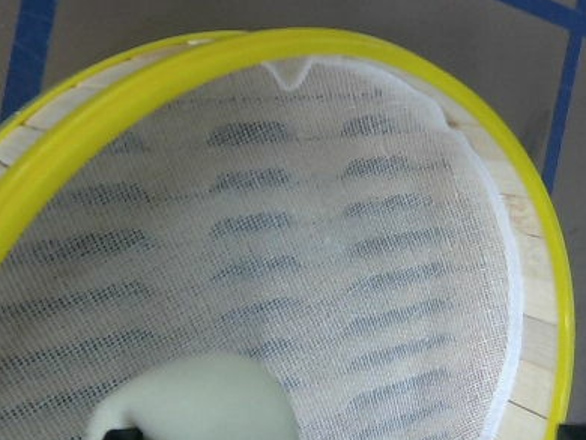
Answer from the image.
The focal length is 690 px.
distance from the surface at (362, 368) to the surface at (451, 323) is roughly 39 mm
The camera sees the surface at (87, 192) at a depth of 199 mm.
Looking through the camera, the surface at (21, 326) is about 194 mm away.
Checking the surface at (181, 251) against the surface at (541, 111), the one with less depth is the surface at (181, 251).
The distance from the camera to the surface at (362, 368) is 261 mm.
